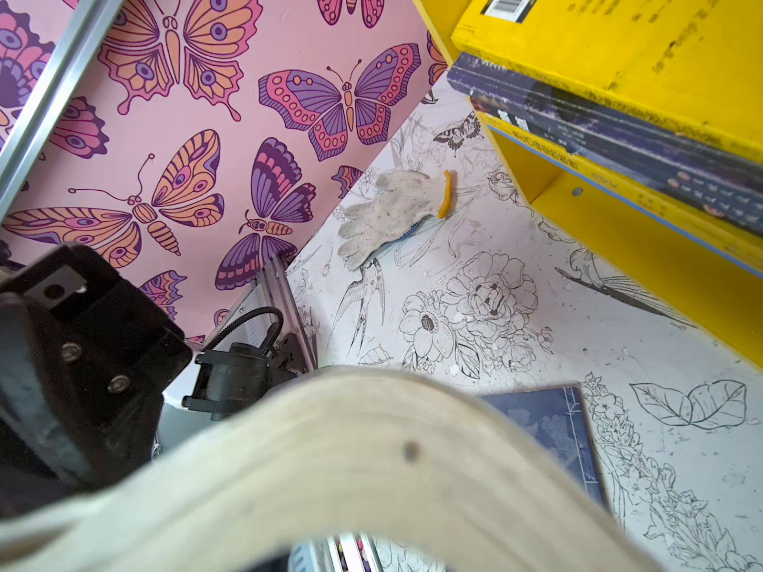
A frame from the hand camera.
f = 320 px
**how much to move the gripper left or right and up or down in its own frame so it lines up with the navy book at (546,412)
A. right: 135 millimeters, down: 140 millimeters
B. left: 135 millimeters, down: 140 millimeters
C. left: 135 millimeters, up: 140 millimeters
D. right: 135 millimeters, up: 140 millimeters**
A

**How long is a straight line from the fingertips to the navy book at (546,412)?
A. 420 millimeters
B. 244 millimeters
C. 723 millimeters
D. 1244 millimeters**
B

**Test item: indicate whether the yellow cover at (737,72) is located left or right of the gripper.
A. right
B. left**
A

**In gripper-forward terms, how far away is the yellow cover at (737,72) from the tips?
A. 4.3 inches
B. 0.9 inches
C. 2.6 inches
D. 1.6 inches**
C

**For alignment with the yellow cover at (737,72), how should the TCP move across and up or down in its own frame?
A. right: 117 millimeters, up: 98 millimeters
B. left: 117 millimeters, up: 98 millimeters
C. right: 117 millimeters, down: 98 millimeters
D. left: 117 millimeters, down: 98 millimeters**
A

